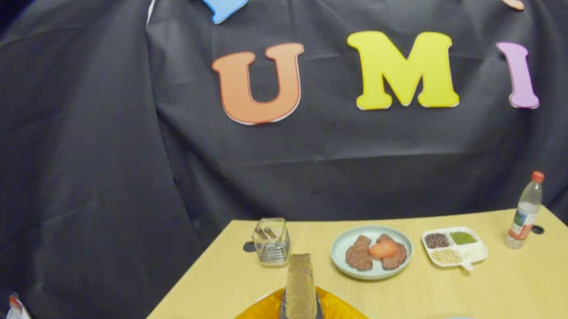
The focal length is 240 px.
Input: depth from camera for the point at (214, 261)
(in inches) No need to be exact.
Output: 22 in
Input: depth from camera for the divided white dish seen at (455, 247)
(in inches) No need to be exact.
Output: 17 in
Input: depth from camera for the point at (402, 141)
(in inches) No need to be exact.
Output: 28 in
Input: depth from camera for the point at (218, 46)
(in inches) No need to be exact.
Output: 30 in
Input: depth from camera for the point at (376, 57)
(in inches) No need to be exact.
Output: 26 in
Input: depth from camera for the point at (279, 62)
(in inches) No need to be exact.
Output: 29 in
